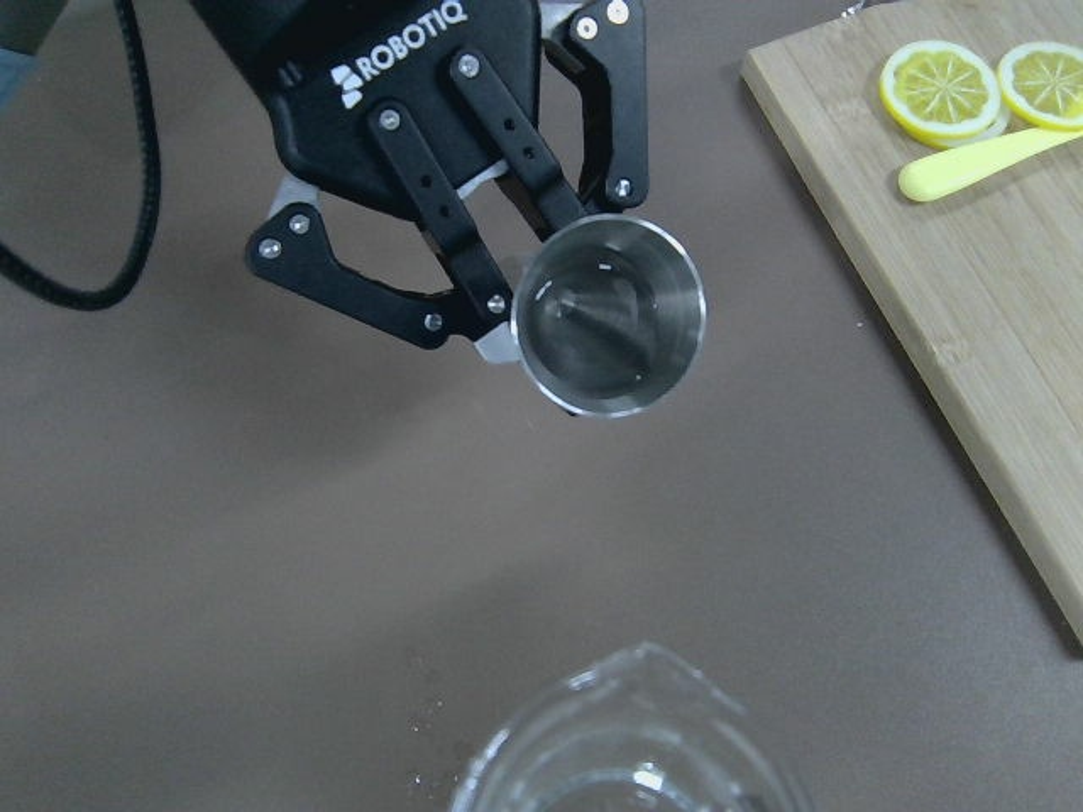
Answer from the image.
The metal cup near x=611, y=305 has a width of 1.8 in.
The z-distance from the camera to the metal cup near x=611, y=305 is 8.1 in.
